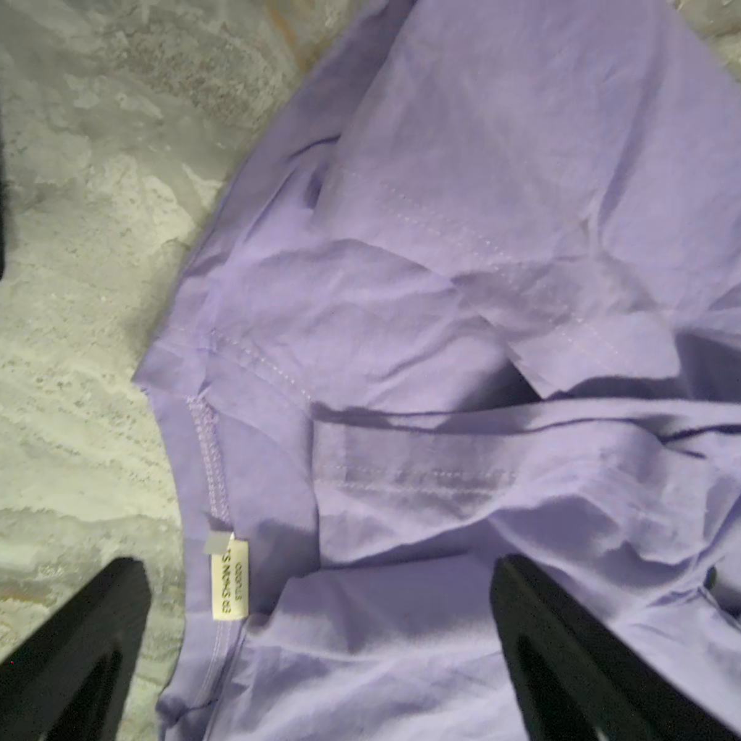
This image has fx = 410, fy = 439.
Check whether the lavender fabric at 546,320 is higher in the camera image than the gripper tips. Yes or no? Yes.
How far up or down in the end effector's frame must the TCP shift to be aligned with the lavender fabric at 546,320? Move 1.2 inches up.
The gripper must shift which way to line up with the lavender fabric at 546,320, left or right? Right, that's it.
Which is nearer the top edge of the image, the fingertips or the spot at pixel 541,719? The fingertips are closer to the top edge than the spot at pixel 541,719.
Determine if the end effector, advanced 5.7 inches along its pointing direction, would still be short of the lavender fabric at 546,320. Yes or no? no
